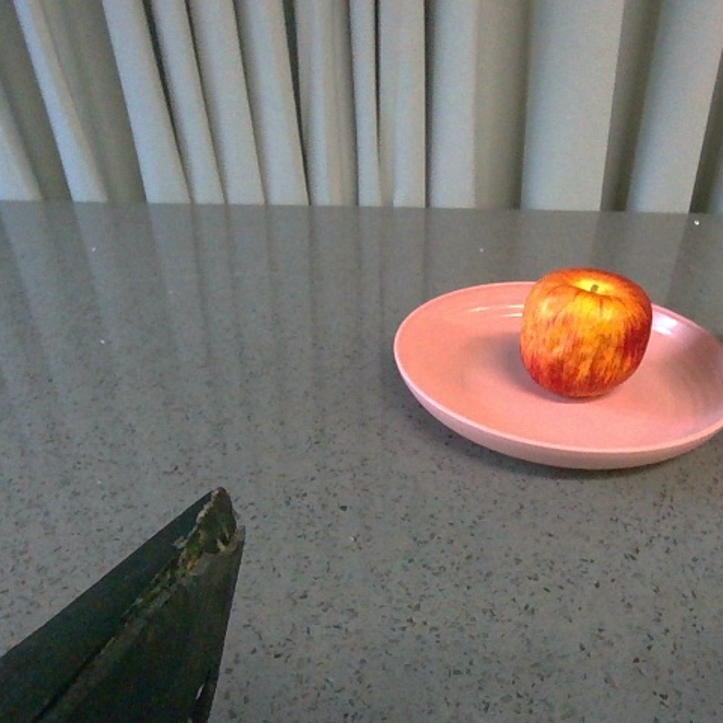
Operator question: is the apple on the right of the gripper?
yes
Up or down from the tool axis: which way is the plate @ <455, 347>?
Go down.
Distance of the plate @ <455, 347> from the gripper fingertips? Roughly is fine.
About 28 cm straight-line.
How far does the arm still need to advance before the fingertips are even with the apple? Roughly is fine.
Approx. 19 cm.
